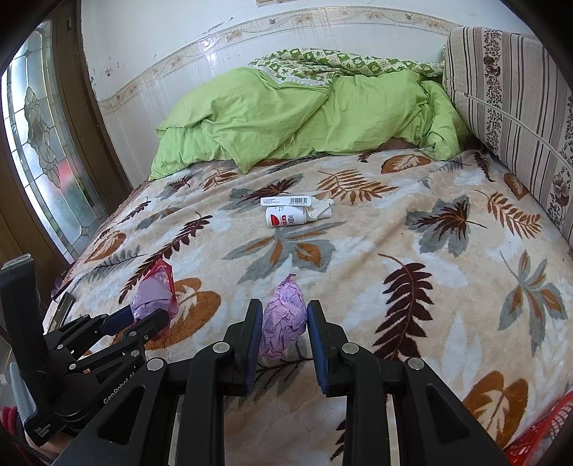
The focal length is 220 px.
What's the depth to the spot at column 322, row 208? Say it as you would aloud.
Answer: thirty-two centimetres
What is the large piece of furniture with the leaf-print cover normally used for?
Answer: It is normally used for sleeping or resting on.
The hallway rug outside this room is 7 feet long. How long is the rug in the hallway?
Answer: 7 feet
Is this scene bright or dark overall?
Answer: Bright
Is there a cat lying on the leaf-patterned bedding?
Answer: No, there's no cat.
